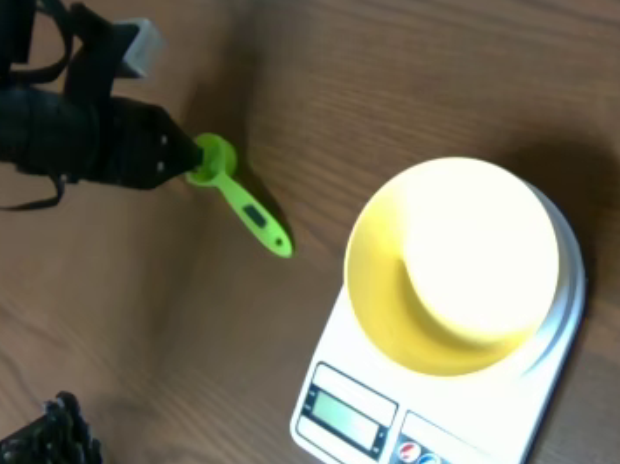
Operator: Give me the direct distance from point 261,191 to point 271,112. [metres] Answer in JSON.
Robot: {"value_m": 0.073}
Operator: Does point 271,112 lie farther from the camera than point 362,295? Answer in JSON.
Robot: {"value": true}
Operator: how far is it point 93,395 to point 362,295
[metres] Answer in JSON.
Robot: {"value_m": 0.335}
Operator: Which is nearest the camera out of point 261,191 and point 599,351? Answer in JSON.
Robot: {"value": "point 599,351"}
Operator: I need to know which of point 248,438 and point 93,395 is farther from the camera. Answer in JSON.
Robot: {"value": "point 93,395"}
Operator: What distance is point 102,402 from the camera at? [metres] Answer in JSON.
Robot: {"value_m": 0.535}
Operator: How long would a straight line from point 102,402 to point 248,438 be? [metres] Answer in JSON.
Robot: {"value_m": 0.174}
